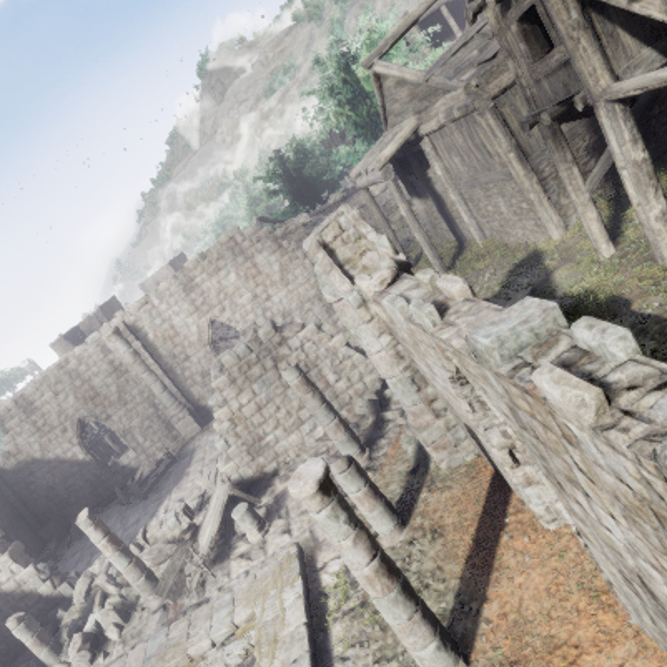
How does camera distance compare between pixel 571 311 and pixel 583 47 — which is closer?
pixel 583 47

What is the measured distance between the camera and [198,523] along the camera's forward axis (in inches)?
677

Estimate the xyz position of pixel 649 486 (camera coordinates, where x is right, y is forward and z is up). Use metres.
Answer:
(2.04, 3.72, -1.00)

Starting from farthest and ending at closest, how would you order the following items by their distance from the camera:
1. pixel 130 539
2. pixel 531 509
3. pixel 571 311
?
pixel 130 539 > pixel 571 311 > pixel 531 509

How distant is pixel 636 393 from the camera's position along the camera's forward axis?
4.00 m

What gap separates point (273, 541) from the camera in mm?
13865

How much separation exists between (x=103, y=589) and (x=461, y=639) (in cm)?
1216

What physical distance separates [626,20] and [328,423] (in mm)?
10539

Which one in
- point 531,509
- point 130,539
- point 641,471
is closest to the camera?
point 641,471

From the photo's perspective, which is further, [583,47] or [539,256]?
[539,256]

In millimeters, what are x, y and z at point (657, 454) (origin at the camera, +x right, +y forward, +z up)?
(1805, 3208, -685)

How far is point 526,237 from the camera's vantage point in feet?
63.2

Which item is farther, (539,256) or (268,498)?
(539,256)

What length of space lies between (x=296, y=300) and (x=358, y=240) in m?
14.8

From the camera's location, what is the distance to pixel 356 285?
10.6 m

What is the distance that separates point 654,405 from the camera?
3.81 meters

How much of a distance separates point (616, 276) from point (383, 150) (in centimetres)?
1220

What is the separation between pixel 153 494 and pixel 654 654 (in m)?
19.9

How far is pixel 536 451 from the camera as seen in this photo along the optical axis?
5.93 meters

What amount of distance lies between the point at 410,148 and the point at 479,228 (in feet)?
14.9

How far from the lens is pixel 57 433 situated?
25262 millimetres

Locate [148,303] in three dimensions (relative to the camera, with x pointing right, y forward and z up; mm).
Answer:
(-8925, 24717, 1439)

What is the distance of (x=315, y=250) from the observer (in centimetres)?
1106
